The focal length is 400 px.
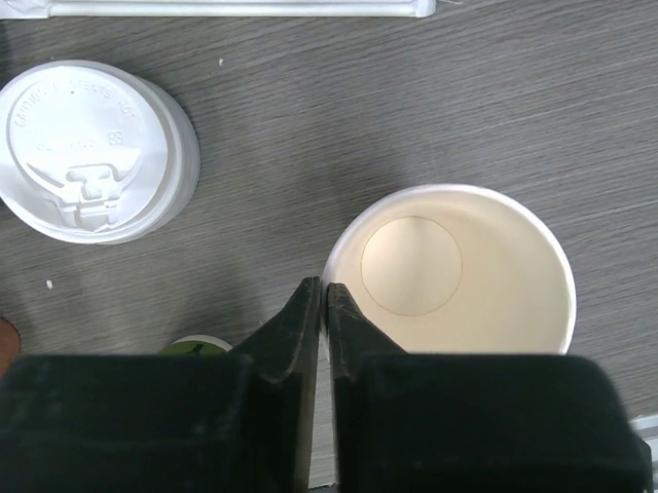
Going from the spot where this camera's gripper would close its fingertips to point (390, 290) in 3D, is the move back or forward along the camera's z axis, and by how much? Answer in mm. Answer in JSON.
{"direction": "forward", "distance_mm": 51}

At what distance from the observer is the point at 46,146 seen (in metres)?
0.186

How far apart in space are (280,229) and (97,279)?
120mm

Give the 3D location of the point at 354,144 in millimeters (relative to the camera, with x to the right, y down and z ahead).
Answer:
(14, -59, 235)

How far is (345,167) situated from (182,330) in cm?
14.7

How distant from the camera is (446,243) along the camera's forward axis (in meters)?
0.188

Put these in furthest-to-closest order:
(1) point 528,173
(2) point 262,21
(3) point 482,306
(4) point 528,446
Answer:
(1) point 528,173, (2) point 262,21, (3) point 482,306, (4) point 528,446

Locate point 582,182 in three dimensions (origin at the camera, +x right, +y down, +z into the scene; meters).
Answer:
(0.154, -0.039, 0.243)

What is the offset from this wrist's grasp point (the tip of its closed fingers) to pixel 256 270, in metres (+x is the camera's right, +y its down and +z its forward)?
(-0.043, -0.003, 0.102)

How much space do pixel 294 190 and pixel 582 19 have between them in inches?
7.40

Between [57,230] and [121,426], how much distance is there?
20.5 cm

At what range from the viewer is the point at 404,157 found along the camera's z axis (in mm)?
237

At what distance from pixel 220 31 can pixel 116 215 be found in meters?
0.114

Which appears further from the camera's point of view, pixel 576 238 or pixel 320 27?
pixel 576 238

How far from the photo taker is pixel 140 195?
0.198 m

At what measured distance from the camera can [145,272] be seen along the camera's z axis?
0.819ft

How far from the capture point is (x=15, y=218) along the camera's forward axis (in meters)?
0.240

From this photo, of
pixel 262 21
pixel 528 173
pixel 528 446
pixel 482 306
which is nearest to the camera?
pixel 528 446

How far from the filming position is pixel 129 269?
249mm

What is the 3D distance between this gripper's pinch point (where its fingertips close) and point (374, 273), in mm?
59

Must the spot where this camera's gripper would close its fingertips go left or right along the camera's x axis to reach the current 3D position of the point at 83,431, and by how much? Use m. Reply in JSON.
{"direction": "left", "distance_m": 0.016}

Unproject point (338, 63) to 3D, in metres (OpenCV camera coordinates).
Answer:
(0.005, -0.103, 0.225)

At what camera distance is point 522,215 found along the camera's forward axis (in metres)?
0.142

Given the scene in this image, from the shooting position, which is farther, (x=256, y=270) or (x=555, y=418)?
(x=256, y=270)

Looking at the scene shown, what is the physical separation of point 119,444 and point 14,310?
11.46 inches

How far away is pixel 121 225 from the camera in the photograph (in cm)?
20.1

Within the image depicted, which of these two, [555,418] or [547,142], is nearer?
[555,418]
